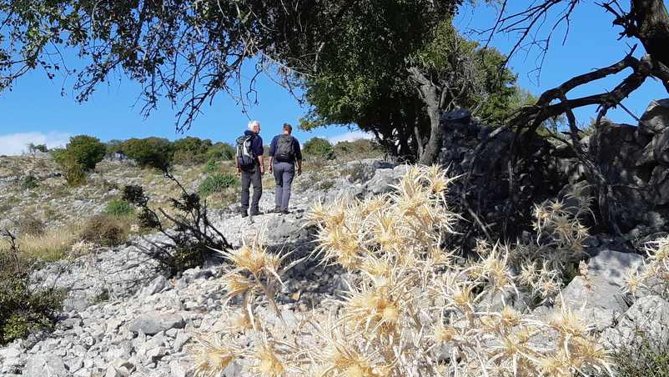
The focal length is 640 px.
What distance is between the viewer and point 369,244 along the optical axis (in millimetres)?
3390

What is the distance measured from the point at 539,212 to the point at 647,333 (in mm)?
1134

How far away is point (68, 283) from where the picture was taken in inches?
419

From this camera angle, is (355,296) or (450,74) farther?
(450,74)

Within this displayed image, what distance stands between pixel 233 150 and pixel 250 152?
136 ft

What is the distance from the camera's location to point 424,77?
21492 millimetres

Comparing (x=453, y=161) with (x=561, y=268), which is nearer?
(x=561, y=268)

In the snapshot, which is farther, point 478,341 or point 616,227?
point 616,227

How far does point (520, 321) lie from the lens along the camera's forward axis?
288cm

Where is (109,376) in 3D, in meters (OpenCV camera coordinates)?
(-1.99, 1.68, 5.82)

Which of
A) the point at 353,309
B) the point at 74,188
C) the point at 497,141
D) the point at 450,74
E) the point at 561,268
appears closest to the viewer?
the point at 353,309

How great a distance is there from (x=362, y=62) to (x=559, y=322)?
684 cm

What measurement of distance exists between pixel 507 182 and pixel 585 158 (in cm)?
126

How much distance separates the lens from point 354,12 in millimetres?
8837

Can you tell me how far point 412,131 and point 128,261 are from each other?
1822 centimetres

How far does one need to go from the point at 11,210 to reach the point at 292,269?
74.7 ft

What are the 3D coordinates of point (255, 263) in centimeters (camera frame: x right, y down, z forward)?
(-34, 33, 284)

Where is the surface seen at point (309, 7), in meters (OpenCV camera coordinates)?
(-0.32, -2.41, 8.65)

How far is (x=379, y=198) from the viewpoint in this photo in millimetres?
3236

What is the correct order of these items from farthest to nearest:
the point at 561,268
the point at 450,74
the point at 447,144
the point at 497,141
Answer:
1. the point at 450,74
2. the point at 447,144
3. the point at 497,141
4. the point at 561,268

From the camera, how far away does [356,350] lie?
266cm

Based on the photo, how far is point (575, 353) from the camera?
9.45 feet

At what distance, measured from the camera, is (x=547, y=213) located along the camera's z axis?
4703 millimetres
